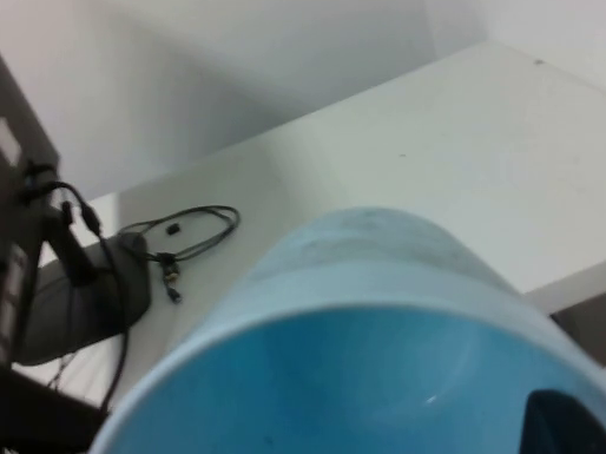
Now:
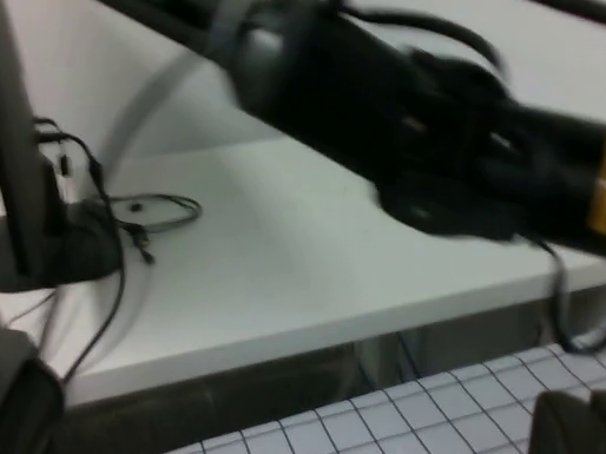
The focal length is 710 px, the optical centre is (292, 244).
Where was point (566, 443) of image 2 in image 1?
on the gripper
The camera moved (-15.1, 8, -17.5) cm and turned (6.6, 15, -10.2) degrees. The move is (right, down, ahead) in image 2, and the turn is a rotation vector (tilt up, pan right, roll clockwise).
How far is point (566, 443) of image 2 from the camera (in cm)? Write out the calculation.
In image 1: it moves with the camera, so can't triangulate
Depth by eye ~ 9.3 cm
